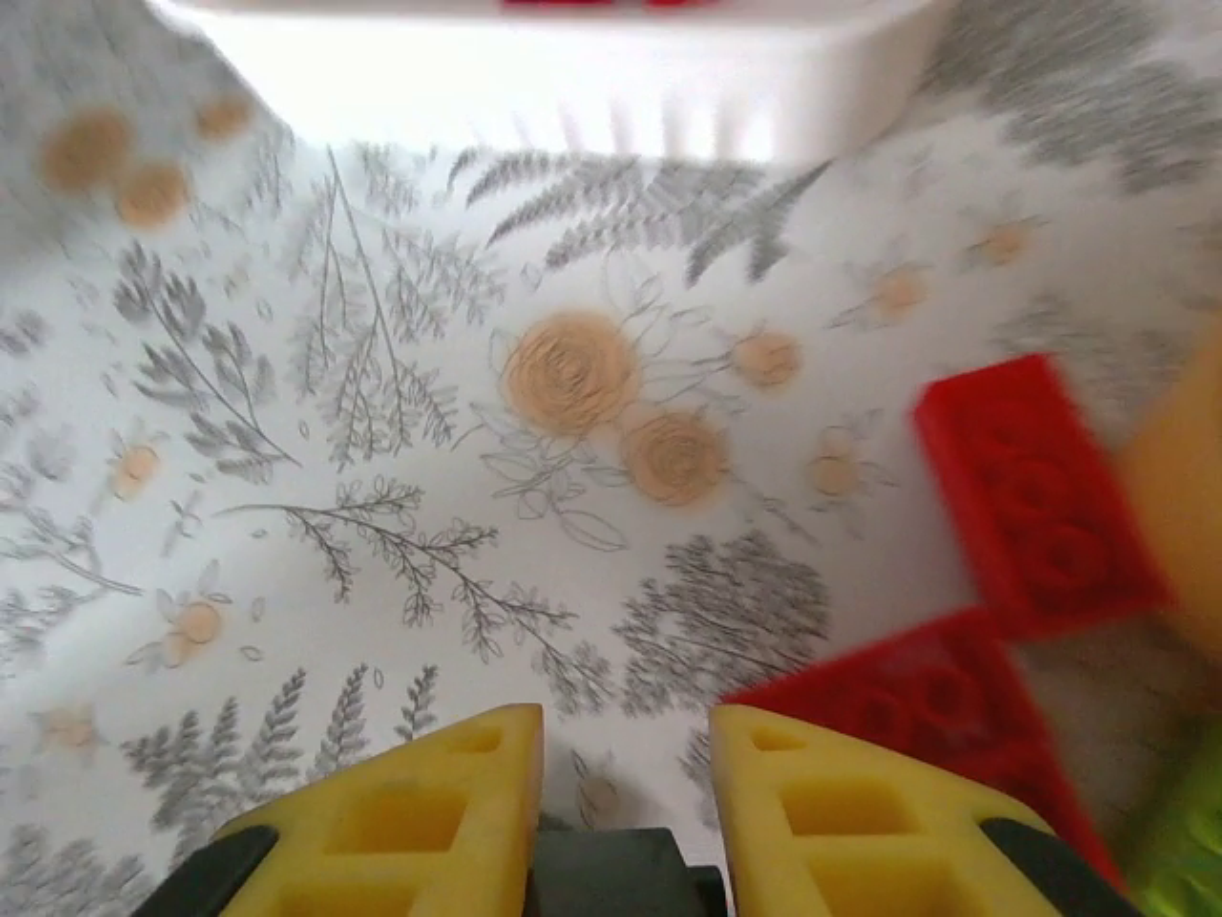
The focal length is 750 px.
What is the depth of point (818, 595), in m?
0.19
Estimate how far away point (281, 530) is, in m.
0.22
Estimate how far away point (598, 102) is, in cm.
20.7
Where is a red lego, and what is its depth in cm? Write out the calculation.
Position in the image: (1051, 539)
Opposite edges: (972, 373), (1090, 626)
Apparent span = sqrt((1090 - 972)^2 + (626 - 373)^2) = 279 px
Physical span: about 6.3 cm
Distance = focal length * physical span / apparent span = 750 * 6.3 / 279 = 16.9 cm
